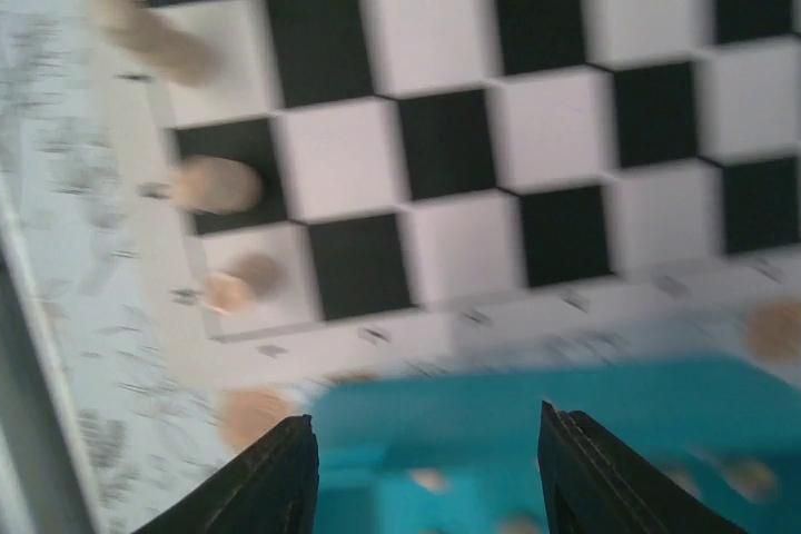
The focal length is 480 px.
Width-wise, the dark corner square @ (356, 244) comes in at three centimetres.
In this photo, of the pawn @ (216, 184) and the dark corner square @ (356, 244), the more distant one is the dark corner square.
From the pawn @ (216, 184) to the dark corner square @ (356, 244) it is five centimetres.
